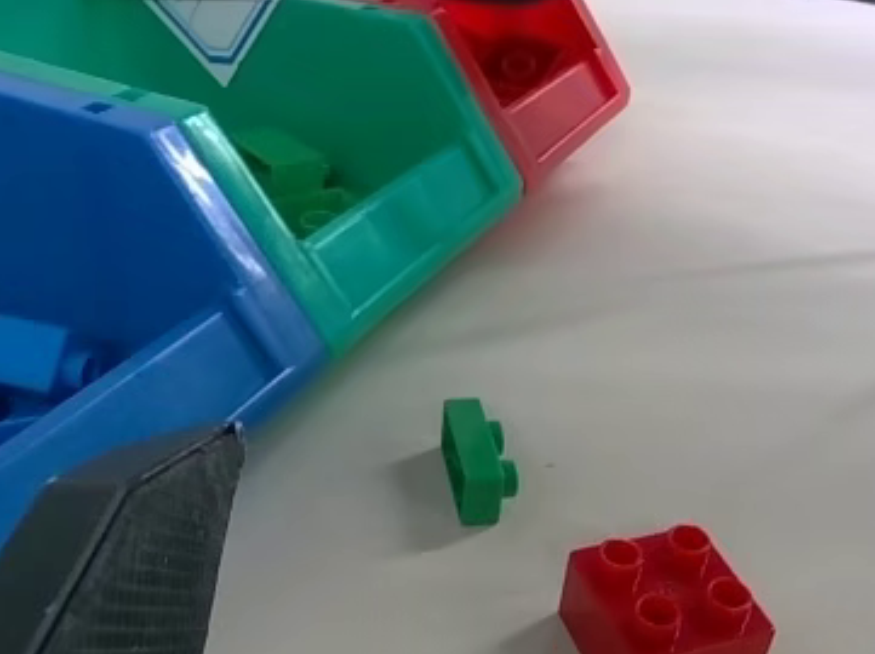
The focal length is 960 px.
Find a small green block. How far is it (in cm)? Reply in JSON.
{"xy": [485, 480], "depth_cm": 22.3}
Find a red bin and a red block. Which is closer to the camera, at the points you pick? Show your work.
Red bin: at (551, 112), depth ≈ 35.6 cm
Red block: at (658, 614), depth ≈ 18.5 cm
Compare the depths: 18.5 < 35.6
Closer to the camera: red block
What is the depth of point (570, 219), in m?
0.367
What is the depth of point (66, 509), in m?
0.072
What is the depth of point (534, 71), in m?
0.398
